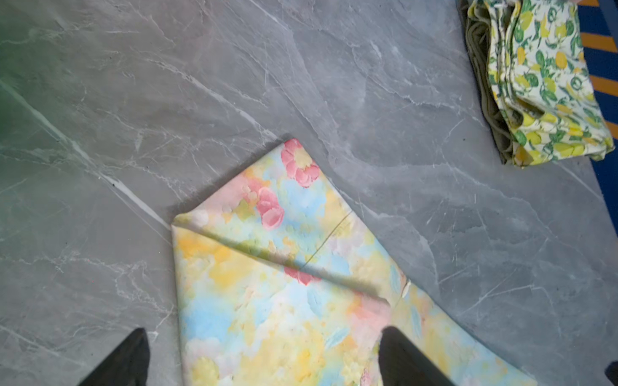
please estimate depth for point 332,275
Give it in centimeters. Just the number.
29.5
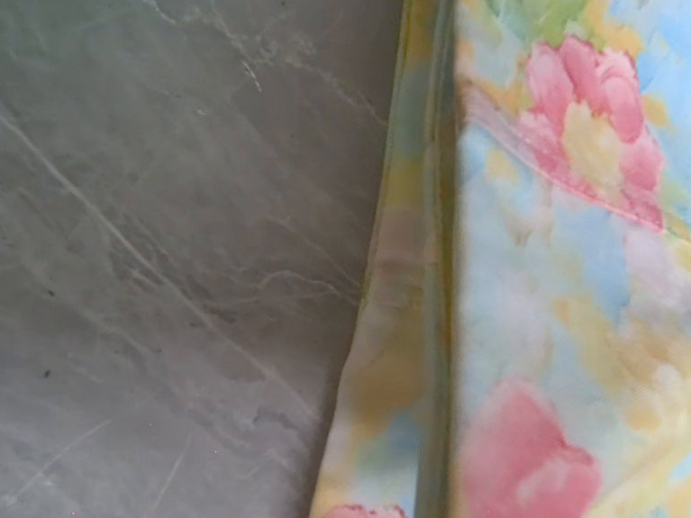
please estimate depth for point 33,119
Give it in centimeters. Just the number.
14.9
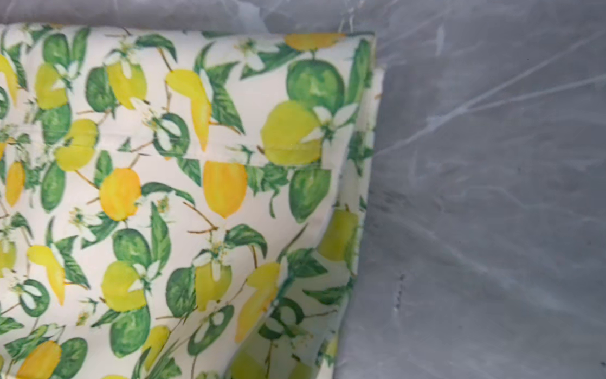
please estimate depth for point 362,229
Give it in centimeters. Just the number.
16.2
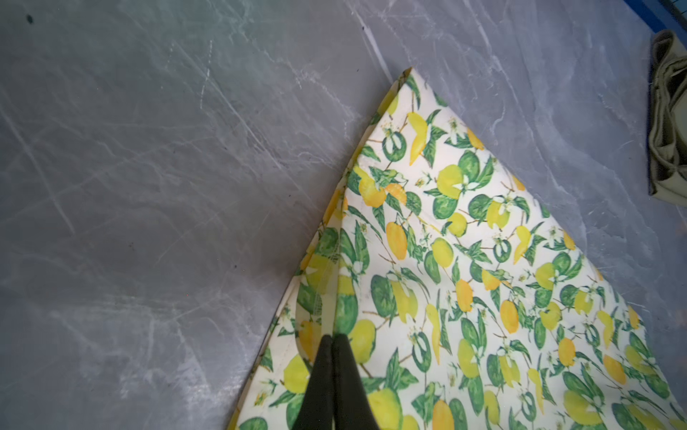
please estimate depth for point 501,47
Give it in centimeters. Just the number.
24.6
